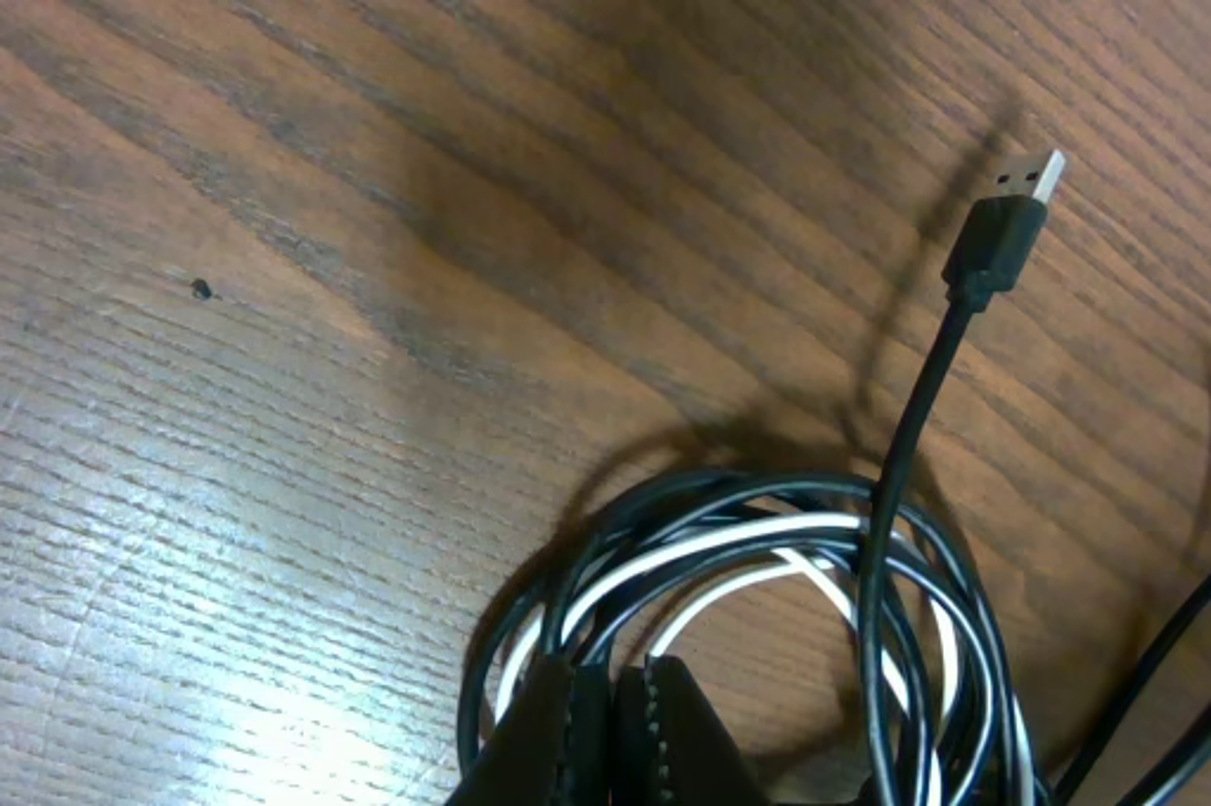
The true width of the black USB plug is 1.4 cm.
